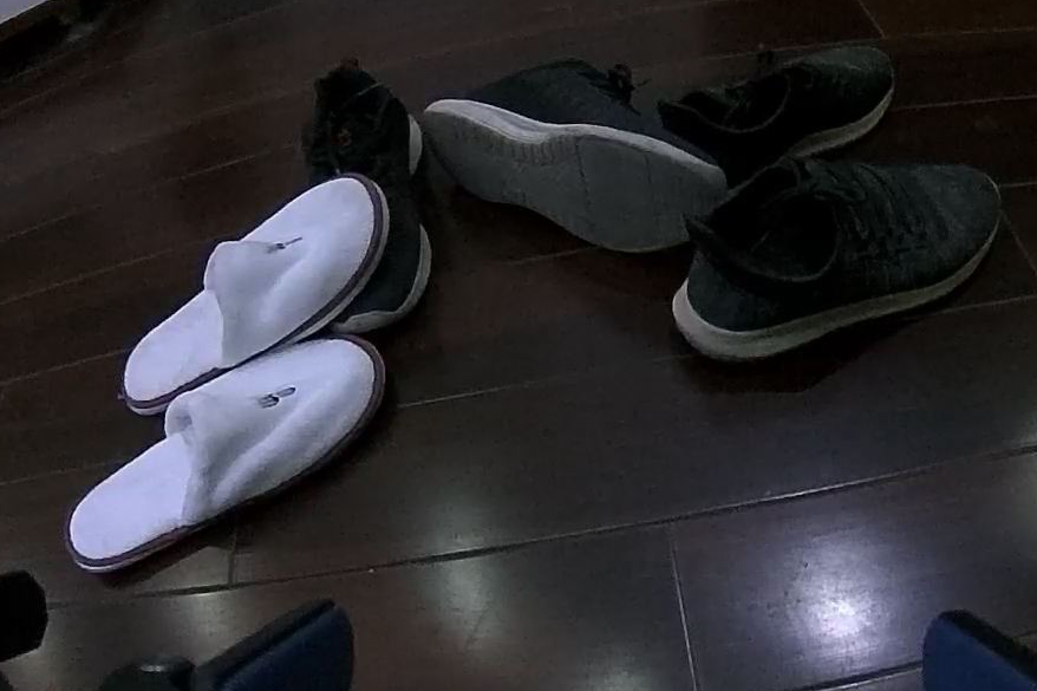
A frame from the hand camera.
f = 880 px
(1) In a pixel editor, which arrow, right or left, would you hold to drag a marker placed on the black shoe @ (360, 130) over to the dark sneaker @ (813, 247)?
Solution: Right.
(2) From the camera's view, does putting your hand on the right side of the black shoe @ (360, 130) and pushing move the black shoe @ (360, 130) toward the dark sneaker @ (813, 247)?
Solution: No.
